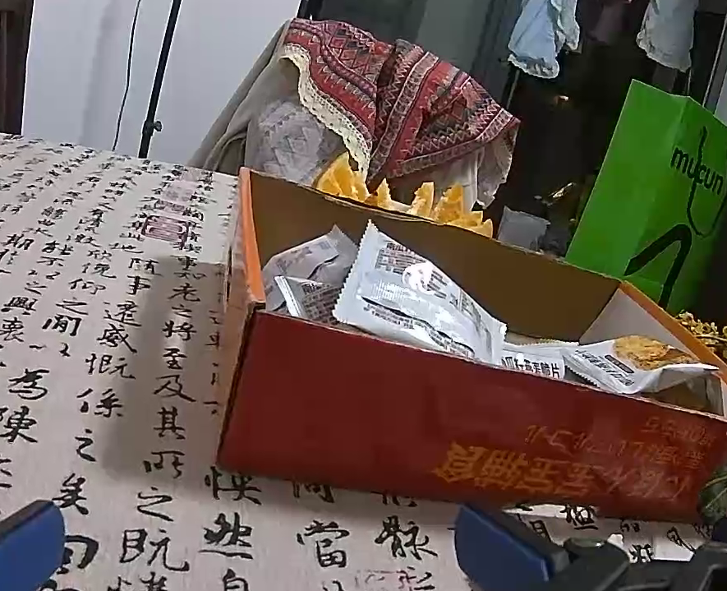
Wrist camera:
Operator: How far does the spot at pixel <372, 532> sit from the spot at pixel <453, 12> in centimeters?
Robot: ~212.0 cm
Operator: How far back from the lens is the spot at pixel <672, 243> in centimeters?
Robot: ~67.5 cm
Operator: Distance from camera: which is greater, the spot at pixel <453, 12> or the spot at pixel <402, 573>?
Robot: the spot at pixel <453, 12>
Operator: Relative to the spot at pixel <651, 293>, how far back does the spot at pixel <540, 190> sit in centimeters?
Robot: ~286.2 cm
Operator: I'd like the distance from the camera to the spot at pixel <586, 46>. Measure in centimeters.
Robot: ~290.2 cm
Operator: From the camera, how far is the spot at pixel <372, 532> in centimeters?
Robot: ~22.4 cm
